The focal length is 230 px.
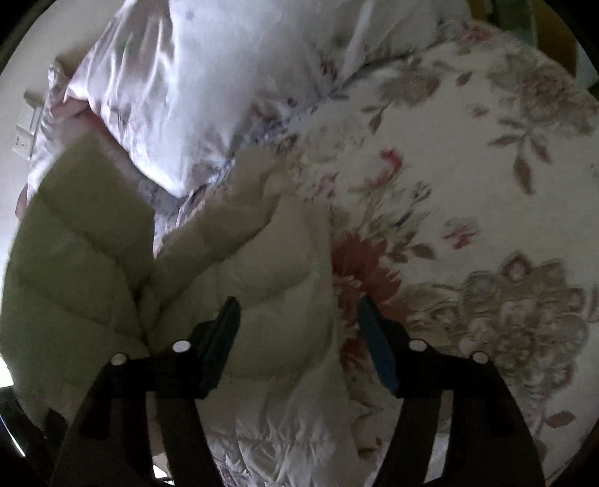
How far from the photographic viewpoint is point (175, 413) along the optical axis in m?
0.04

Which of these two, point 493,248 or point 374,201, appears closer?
point 493,248

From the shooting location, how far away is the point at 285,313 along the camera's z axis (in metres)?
0.15

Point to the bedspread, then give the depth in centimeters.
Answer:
[468,206], 13.8 centimeters

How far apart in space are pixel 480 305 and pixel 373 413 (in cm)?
10.5

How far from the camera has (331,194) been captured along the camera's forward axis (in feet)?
0.68

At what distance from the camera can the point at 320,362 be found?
139mm

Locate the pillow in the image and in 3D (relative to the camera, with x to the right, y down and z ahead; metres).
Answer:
(169, 94), at (-0.153, -0.178, 0.193)

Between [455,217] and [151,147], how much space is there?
36.4 centimetres

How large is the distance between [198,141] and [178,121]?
0.128 ft

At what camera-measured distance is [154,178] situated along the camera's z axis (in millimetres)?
314

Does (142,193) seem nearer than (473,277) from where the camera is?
No

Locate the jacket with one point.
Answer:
(243, 300)

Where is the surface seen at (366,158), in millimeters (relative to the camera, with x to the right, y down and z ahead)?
(63, -83, 200)

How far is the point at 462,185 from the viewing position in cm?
14.4

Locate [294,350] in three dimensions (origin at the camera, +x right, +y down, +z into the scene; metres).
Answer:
(-0.004, 0.070, 0.142)

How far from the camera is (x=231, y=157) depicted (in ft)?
1.01

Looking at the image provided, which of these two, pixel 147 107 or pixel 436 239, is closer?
pixel 436 239

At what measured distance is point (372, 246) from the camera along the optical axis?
0.17 meters

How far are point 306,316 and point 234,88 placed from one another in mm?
239
